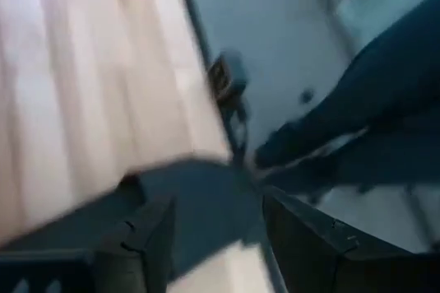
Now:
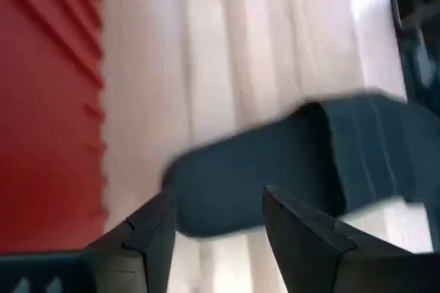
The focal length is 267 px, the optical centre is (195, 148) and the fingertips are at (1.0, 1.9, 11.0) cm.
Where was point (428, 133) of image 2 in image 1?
[242, 185]
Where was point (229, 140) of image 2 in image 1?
[73, 213]
